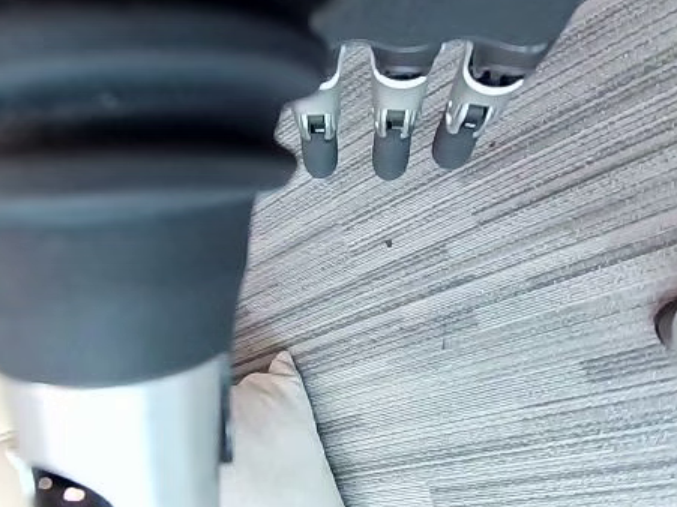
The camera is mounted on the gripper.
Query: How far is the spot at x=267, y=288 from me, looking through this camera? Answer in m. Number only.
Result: 0.74
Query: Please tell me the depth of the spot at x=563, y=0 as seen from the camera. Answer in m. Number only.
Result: 0.08
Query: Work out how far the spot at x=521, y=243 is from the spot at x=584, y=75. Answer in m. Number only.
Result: 0.19
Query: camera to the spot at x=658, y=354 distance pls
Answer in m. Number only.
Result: 0.49
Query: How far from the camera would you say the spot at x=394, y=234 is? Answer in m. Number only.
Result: 0.63
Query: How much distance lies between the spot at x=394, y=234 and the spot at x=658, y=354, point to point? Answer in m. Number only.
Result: 0.33
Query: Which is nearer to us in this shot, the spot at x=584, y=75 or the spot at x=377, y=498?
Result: spot at x=584, y=75
